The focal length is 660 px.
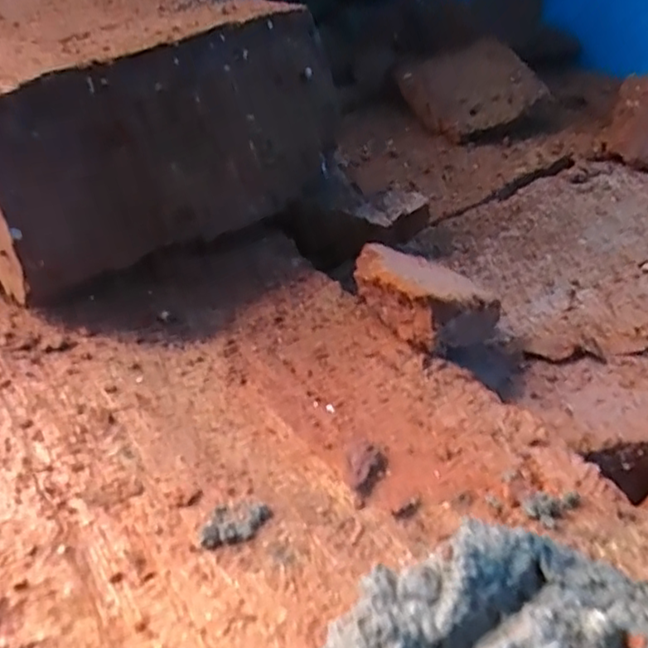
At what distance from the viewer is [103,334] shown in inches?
5.91

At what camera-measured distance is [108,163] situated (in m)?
0.149

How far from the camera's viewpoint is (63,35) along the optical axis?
5.75 inches

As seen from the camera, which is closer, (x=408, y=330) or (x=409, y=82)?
(x=408, y=330)

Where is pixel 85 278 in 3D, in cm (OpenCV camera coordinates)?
(-5.6, -1.1, 15.6)

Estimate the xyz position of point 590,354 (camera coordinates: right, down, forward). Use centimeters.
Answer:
(6.7, 0.8, 16.5)

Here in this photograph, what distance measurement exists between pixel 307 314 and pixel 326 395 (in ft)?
0.096

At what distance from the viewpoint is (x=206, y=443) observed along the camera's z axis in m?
0.126

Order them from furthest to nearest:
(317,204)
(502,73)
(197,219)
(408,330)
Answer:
(502,73), (317,204), (197,219), (408,330)

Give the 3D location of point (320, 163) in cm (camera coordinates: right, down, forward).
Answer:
(-0.1, -4.8, 19.5)

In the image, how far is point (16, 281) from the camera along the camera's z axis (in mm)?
146

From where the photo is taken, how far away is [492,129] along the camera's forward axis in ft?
0.911

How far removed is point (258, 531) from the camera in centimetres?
11.0

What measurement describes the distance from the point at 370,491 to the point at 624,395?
74mm

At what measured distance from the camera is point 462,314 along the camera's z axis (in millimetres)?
147

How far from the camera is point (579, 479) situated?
0.120 metres

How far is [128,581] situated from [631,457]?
108 millimetres

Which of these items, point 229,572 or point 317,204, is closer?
point 229,572

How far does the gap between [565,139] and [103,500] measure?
242mm

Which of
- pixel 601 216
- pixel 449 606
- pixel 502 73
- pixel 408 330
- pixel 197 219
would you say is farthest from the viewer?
pixel 502 73

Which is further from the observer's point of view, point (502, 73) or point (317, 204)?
point (502, 73)

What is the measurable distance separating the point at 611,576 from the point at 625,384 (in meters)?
0.072

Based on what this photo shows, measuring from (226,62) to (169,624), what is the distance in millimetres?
129
